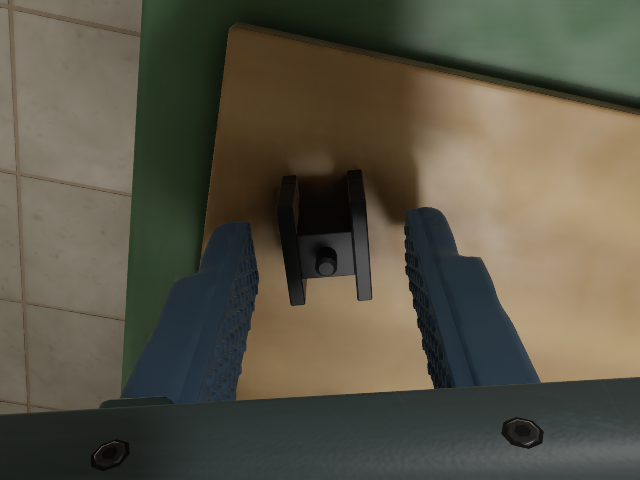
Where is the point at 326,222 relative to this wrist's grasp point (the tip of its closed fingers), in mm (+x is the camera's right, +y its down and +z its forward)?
(-1, -7, -3)

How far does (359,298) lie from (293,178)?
40mm

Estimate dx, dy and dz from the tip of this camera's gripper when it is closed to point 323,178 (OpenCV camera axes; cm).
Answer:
(-0.2, -2.0, 0.8)

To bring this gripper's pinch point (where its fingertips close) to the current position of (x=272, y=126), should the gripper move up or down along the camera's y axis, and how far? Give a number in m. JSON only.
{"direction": "up", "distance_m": 0.034}

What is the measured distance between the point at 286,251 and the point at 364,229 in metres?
0.022

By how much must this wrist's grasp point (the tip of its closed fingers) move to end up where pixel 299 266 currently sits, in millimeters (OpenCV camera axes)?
(-9, 6, -4)

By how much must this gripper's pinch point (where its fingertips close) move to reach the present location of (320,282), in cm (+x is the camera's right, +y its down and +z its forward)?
(-0.3, 1.2, 2.6)

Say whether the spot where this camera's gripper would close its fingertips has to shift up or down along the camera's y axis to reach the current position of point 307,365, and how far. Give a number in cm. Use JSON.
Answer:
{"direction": "down", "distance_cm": 4.4}

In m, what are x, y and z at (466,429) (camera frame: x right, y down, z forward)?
(0.018, 0.023, 0.069)

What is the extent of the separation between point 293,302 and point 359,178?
4.1 cm

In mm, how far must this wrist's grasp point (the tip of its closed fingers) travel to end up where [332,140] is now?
31

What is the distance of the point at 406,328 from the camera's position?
0.649 ft

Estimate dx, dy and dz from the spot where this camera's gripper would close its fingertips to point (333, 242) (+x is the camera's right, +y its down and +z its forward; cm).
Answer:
(0.1, -0.1, -0.8)

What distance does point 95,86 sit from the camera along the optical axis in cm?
101.9

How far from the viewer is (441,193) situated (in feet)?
0.571

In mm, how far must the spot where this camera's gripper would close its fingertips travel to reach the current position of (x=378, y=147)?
32

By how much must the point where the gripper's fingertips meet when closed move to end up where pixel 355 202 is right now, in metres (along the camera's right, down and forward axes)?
(0.007, -0.012, -0.013)

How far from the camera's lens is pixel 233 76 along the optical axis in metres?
0.158

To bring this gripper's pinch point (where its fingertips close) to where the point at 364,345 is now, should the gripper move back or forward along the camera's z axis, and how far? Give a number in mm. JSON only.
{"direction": "forward", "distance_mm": 38}

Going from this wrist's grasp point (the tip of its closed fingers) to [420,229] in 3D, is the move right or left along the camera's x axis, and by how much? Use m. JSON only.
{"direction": "right", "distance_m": 0.023}
